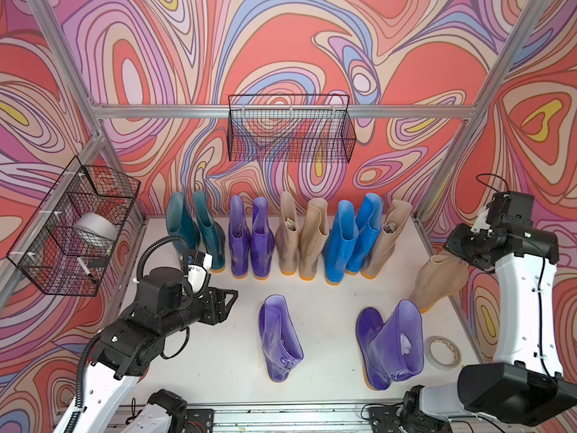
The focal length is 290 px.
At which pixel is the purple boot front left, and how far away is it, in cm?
(284, 349), 60.6 cm
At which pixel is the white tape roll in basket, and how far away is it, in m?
(92, 222), 0.756 m
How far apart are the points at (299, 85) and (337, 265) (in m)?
0.564
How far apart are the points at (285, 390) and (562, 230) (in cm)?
77.3
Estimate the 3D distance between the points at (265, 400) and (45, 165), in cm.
84.6
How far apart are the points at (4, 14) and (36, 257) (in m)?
0.524
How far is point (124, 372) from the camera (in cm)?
41.8
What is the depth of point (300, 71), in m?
0.864
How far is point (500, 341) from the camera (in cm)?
44.9
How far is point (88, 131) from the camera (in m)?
0.923
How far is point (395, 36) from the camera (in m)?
0.785
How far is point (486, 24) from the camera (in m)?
0.763
